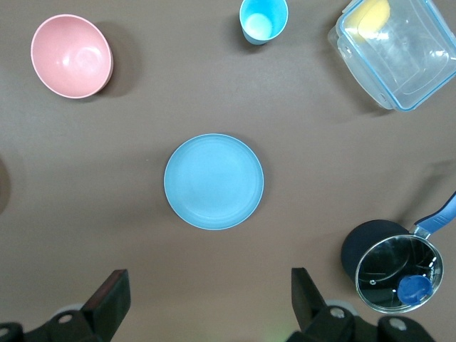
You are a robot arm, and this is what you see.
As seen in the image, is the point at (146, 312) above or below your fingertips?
below
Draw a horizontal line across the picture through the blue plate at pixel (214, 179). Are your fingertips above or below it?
below
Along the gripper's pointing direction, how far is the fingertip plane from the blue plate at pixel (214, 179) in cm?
41.4
